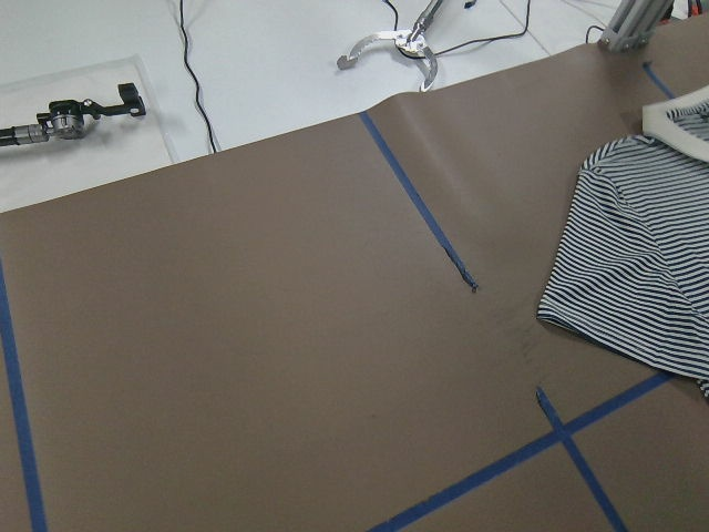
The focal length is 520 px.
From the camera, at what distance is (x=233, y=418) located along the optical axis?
1.401ft

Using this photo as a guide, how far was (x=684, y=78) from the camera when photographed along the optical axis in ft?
2.270

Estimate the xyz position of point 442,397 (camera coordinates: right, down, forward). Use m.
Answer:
(0.077, 0.113, 0.452)

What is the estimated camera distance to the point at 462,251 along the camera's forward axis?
1.727 feet

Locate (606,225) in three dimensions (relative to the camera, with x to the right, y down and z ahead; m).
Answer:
(0.272, -0.047, 0.558)

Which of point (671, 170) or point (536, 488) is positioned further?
point (671, 170)

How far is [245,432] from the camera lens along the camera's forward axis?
423mm

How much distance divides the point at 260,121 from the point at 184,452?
472 mm

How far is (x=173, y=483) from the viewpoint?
399 millimetres

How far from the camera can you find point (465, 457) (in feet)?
1.409

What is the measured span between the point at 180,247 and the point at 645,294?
0.465 meters

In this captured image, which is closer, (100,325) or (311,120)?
(100,325)

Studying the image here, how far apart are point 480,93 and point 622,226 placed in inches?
9.13

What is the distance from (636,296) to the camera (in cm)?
51.8

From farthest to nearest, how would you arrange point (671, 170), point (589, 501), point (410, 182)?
point (671, 170) → point (410, 182) → point (589, 501)

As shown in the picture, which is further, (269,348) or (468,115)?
(468,115)

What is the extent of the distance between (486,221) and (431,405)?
209 mm

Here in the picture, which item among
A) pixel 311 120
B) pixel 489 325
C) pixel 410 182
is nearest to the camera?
pixel 489 325

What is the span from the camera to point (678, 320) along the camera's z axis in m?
0.506

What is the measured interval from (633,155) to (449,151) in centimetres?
22.3

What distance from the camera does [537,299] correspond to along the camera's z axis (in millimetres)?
508

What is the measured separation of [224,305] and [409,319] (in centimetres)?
17.2

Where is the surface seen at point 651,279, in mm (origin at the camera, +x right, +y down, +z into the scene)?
(305, 11, 529)
